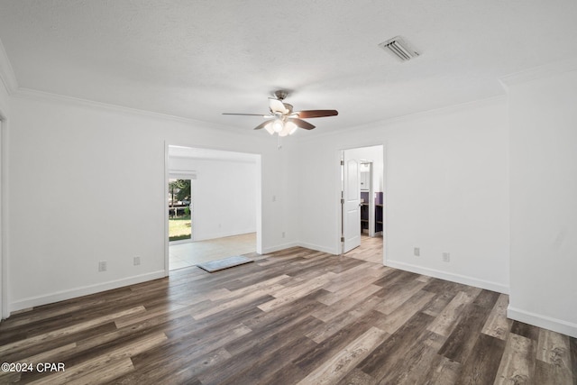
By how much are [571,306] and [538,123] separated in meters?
1.80

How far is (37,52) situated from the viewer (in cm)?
211

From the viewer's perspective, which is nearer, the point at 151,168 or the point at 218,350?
the point at 218,350

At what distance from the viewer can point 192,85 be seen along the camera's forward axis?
2787 mm

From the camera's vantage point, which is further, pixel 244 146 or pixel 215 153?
pixel 215 153

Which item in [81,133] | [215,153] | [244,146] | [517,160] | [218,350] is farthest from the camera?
[215,153]

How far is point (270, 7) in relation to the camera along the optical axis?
63.3 inches

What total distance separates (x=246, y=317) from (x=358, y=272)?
2.14m

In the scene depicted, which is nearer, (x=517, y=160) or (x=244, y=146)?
(x=517, y=160)

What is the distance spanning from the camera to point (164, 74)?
2.52 m

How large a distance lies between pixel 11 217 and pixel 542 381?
5.27 meters

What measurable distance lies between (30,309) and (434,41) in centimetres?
502

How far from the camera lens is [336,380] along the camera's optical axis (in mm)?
1812

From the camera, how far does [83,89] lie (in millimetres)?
2910

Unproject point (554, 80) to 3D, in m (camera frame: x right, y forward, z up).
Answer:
(2.64, 2.46, 1.11)

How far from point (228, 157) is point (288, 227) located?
10.1 feet

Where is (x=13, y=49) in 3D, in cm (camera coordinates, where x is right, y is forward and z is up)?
(-227, 205, 118)

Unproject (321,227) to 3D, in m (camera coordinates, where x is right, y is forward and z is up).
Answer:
(0.74, 5.54, -0.79)

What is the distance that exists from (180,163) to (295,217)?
147 inches

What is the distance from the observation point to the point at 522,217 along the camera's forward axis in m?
2.62

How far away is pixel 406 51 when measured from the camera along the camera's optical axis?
6.90 feet

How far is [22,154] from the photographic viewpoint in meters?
2.92

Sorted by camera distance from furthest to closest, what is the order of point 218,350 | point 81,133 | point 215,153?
point 215,153 > point 81,133 > point 218,350
